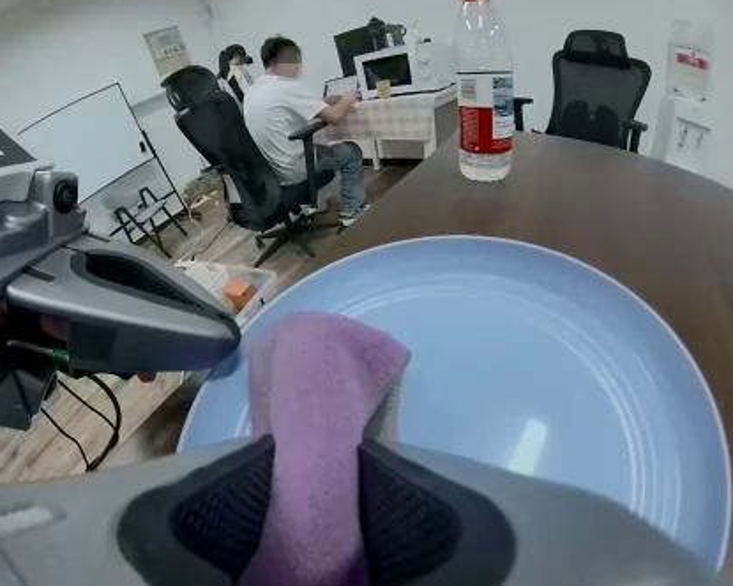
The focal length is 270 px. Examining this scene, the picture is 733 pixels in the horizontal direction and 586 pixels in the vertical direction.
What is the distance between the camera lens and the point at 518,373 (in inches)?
5.50

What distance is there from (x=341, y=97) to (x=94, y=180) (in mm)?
2480

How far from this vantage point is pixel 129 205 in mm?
1973

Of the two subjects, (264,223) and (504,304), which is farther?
(264,223)

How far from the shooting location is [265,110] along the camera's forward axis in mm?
1158

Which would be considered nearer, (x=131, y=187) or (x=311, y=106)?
(x=311, y=106)

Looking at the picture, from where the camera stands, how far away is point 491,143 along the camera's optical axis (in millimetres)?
283

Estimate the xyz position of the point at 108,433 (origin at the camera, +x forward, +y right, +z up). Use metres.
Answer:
(0.860, -1.282, -0.725)

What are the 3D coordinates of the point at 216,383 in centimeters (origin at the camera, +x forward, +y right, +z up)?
(12.0, -7.7, -4.8)

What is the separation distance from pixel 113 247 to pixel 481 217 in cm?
29.8

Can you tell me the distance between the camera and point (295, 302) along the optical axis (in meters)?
0.162

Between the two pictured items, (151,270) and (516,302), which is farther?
(516,302)

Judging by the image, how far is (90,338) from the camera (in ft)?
0.222

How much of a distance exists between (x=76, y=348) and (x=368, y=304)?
0.158m

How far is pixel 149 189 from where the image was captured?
2.114 metres

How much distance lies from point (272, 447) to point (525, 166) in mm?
434

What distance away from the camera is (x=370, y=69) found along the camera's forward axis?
1331 mm

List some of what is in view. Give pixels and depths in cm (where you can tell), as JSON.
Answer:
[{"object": "plate", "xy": [573, 375]}, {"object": "cloth", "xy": [317, 392], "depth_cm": 9.9}]
